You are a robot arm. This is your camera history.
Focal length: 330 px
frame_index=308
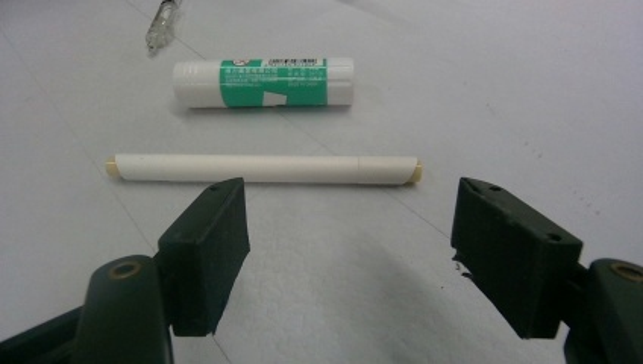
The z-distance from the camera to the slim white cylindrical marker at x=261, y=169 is 154 mm.
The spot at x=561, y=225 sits 143 mm from the camera.
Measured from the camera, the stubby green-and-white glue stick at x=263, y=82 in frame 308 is 175 mm away.
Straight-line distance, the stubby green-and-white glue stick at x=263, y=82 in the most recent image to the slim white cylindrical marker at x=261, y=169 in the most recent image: 51 mm.
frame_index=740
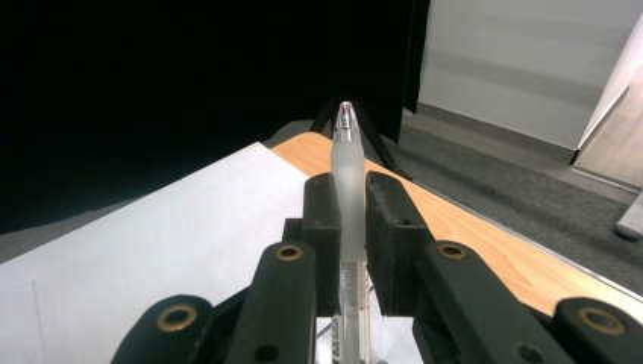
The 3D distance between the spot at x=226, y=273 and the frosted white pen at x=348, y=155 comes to 256 mm.
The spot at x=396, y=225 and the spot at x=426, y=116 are 1857 mm apart.
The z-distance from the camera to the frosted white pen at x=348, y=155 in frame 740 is 96 mm.
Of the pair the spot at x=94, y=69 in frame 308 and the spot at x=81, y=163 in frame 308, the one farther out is the spot at x=94, y=69 in frame 308.
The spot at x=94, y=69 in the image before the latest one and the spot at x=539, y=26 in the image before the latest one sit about 315 mm from each other.
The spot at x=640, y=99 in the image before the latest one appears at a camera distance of 188 mm.
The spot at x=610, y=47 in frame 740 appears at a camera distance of 1121 mm.
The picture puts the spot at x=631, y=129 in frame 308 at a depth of 174 mm.
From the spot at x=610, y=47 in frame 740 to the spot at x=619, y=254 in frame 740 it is 694 mm.
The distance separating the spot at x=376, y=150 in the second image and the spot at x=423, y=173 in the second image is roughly 245 mm.
